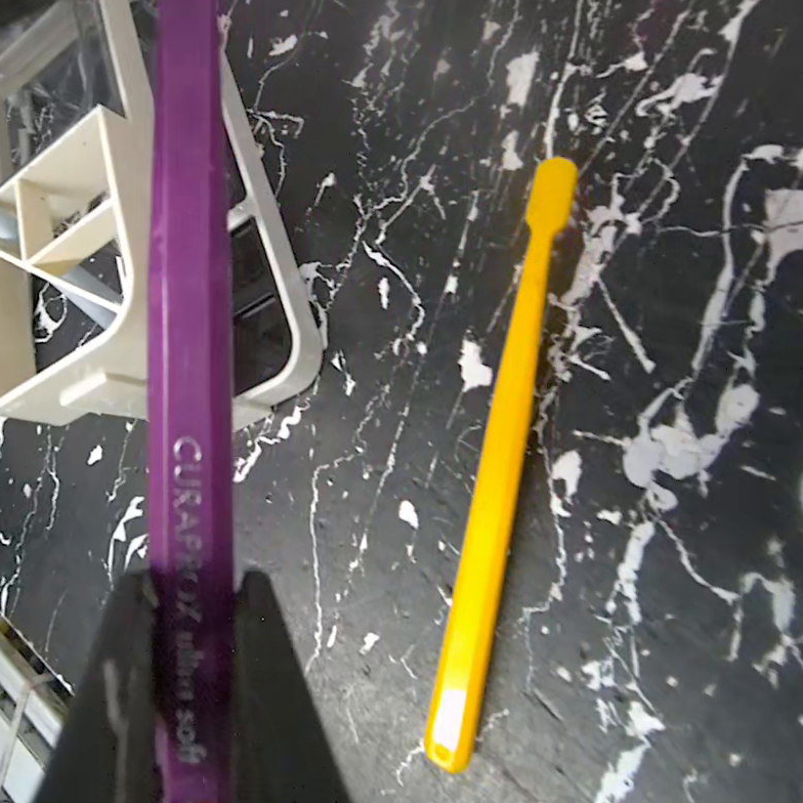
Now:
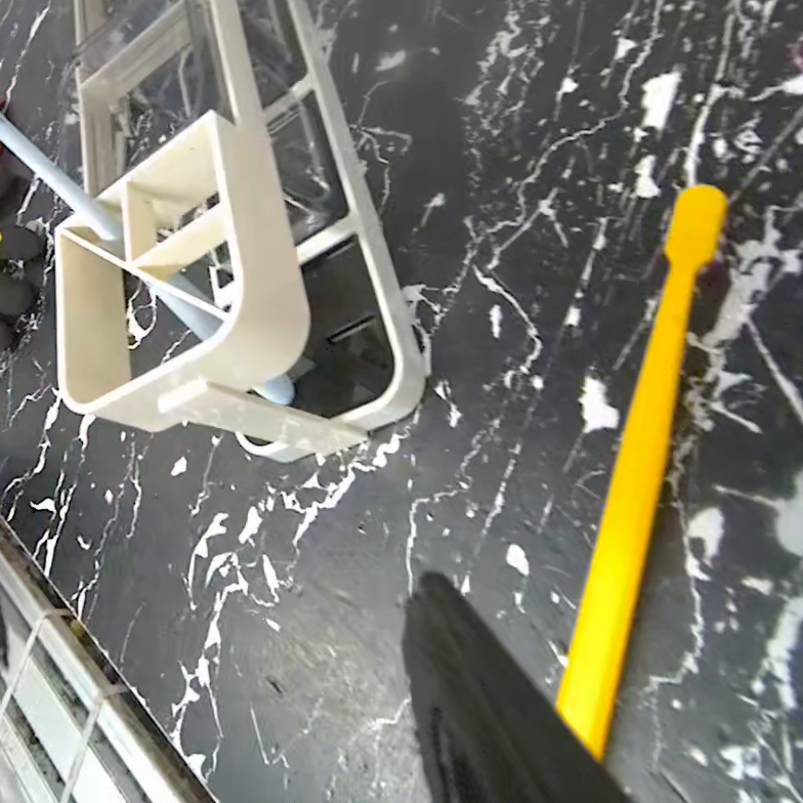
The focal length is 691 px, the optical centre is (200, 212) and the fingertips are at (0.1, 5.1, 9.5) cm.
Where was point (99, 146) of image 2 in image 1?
out of view
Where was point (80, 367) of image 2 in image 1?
out of view
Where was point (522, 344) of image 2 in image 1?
[408, 313]
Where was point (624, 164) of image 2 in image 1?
[492, 140]
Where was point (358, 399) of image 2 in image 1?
[261, 376]
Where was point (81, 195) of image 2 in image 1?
out of view
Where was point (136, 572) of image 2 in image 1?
[57, 562]
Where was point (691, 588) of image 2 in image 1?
[555, 525]
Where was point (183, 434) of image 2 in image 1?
[96, 424]
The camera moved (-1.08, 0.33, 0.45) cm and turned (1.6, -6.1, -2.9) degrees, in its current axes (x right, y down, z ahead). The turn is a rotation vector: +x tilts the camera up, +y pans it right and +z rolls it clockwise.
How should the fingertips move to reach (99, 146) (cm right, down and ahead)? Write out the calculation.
Match in image 1: out of view, so can't triangulate
Estimated depth ≈ 28.6 cm
Right of the camera ≈ -4.2 cm
Down from the camera ≈ -2.5 cm
From the fingertips = (right, down, depth) - fingertips = (-4.2, -2.5, 28.6) - (0.1, 5.1, 9.5) = (-4.3, -7.6, 19.1) cm
Would closing now pinch that exact spot? no
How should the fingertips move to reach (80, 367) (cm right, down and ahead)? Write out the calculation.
Match in image 1: out of view, so can't triangulate
Estimated depth ≈ 23.2 cm
Right of the camera ≈ -4.0 cm
Down from the camera ≈ 4.8 cm
From the fingertips = (right, down, depth) - fingertips = (-4.0, 4.8, 23.2) - (0.1, 5.1, 9.5) = (-4.1, -0.3, 13.7) cm
Would closing now pinch that exact spot? no
